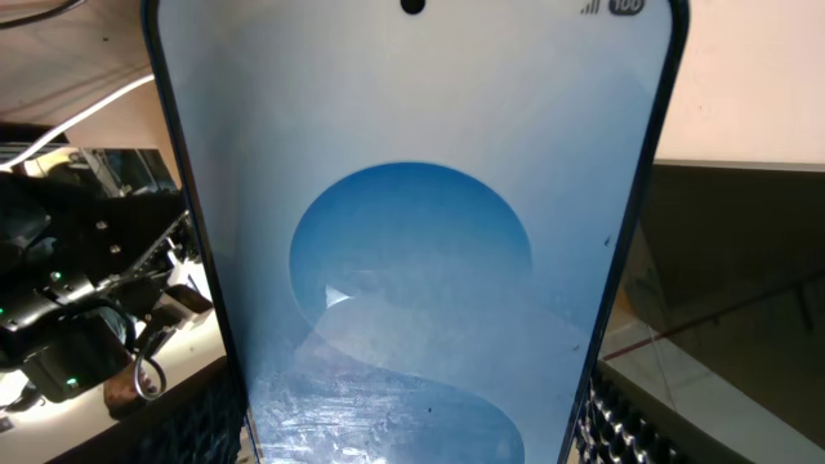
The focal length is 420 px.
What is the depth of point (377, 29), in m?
0.066
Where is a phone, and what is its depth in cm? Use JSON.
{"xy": [417, 135], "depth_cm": 7.4}
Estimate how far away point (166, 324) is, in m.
0.374
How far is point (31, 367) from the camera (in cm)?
33.9
